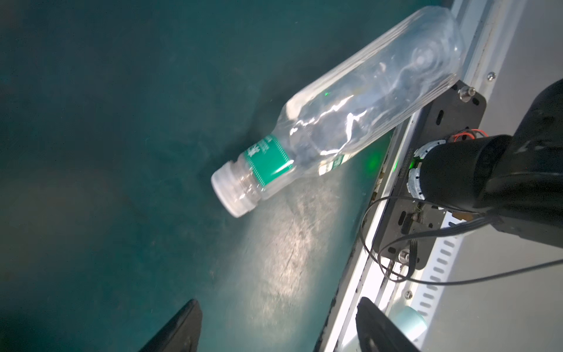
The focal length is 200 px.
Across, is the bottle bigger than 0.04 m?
yes
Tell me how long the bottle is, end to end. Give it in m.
close to 0.202 m
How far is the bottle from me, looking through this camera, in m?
Maybe 0.142 m.
